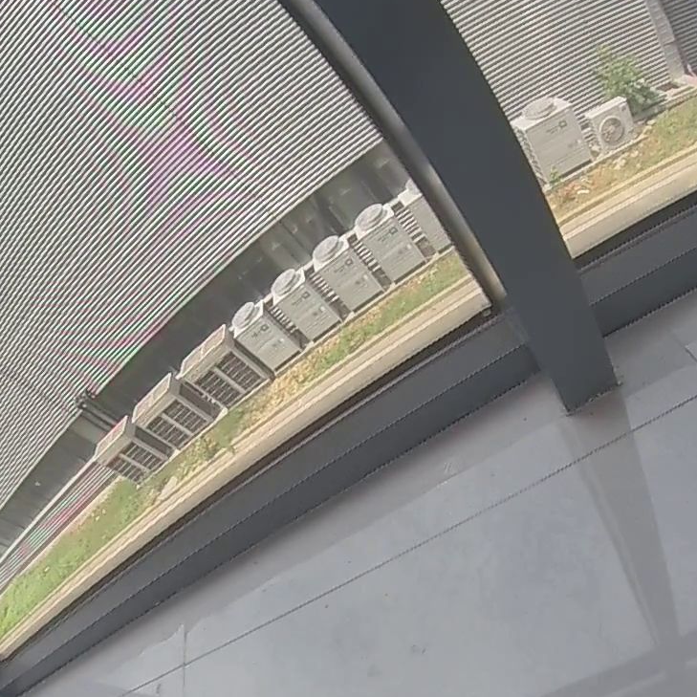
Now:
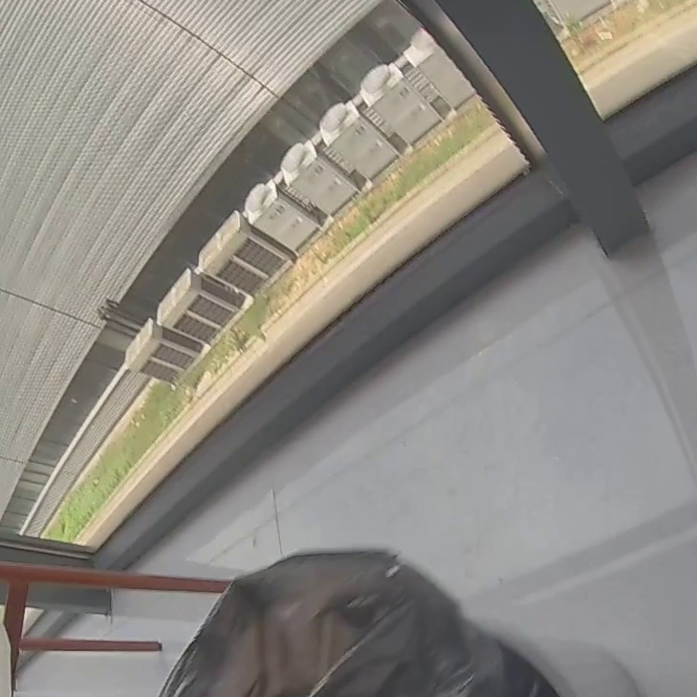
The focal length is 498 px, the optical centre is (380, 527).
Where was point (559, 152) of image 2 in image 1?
[520, 297]
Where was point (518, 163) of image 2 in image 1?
[481, 303]
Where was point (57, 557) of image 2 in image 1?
out of view
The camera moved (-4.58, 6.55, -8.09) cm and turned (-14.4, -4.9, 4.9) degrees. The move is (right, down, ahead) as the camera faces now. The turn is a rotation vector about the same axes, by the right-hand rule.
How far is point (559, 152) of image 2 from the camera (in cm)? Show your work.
Match in image 1: (520, 297)
Lens distortion: too large to triangulate
Depth ≈ 39.6 cm
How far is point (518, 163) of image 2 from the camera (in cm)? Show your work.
Match in image 1: (481, 303)
Lens distortion: too large to triangulate
Depth ≈ 55.4 cm
